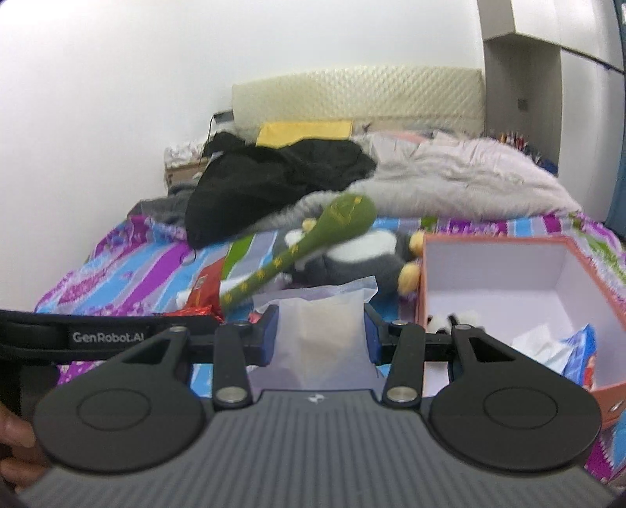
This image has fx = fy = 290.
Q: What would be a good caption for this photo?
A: A black gripper faces a messy bed with plush toys and an open box.
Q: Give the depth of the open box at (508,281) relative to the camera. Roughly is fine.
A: 0.47 m.
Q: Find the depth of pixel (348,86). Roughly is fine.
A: 1.77 m.
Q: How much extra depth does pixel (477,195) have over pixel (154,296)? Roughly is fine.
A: 0.14 m.
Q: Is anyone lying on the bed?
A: No, nobody is.
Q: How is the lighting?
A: The room is brightly and fairly evenly lit.
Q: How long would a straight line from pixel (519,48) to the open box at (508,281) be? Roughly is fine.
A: 1.93 m.
